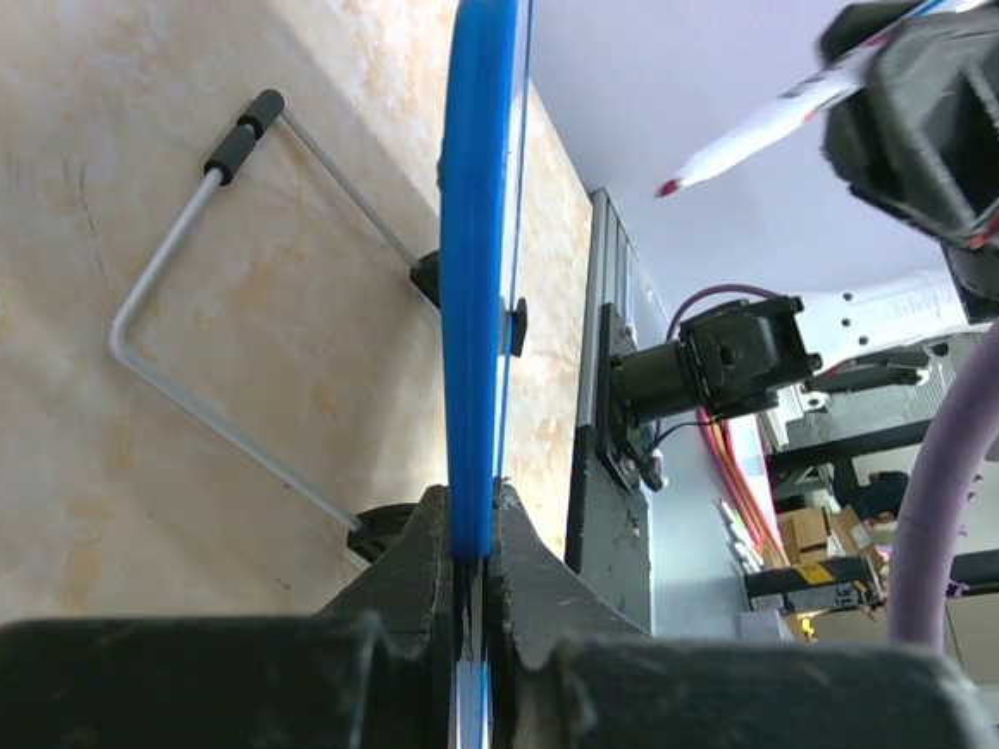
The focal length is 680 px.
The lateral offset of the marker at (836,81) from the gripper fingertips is 10 cm to the right.
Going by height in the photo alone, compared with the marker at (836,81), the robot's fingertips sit lower.
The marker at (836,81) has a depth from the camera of 19 cm.
